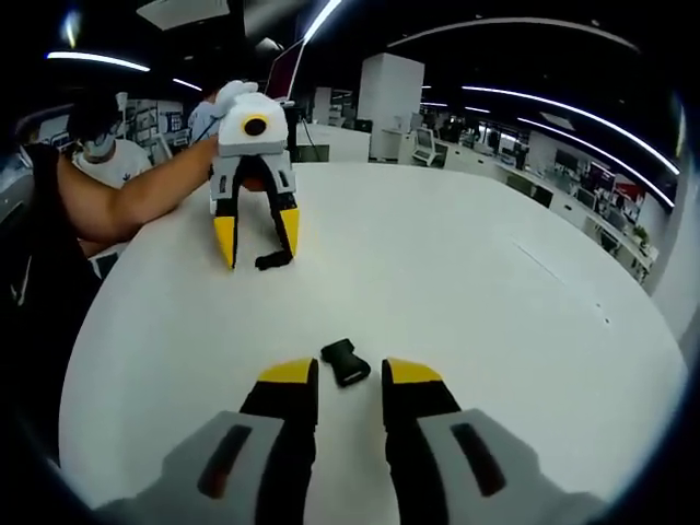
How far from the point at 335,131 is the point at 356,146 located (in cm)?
24.0

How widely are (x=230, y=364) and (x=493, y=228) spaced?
41.8 cm

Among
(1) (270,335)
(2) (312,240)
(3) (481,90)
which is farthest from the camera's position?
(3) (481,90)

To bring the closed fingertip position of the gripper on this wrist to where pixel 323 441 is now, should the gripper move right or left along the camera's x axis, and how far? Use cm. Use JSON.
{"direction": "left", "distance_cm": 2.4}

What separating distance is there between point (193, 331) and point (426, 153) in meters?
3.647

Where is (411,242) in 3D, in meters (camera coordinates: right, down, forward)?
(0.076, -0.023, 0.271)

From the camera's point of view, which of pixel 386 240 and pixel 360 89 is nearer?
pixel 386 240

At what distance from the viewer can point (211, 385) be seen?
0.354 ft

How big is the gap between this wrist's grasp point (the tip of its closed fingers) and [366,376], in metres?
0.015

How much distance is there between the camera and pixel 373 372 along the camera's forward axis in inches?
5.17

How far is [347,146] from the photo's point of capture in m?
1.948

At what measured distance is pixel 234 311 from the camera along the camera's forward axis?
16.0 centimetres

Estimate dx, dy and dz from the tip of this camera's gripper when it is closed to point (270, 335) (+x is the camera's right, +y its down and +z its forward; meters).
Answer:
(-0.065, -0.005, 0.020)

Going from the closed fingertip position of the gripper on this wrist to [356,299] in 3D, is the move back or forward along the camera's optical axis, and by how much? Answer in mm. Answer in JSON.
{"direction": "forward", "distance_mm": 57}

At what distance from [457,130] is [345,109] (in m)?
2.635

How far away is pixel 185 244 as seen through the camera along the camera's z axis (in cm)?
23.0

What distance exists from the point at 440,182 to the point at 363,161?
1668mm

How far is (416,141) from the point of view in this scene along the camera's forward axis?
127.36 inches

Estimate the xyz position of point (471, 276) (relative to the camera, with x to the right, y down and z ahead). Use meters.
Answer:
(0.132, 0.016, 0.222)

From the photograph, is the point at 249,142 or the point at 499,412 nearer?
the point at 499,412

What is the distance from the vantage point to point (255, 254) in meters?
0.224

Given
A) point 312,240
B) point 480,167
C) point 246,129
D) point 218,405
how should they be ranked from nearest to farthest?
point 218,405 < point 246,129 < point 312,240 < point 480,167

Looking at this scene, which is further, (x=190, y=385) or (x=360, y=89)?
(x=360, y=89)

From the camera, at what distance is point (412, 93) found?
3754mm

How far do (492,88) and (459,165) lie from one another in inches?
136.15

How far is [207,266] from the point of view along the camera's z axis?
0.659 ft

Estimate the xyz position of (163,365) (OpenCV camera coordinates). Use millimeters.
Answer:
(-127, 71, 108)
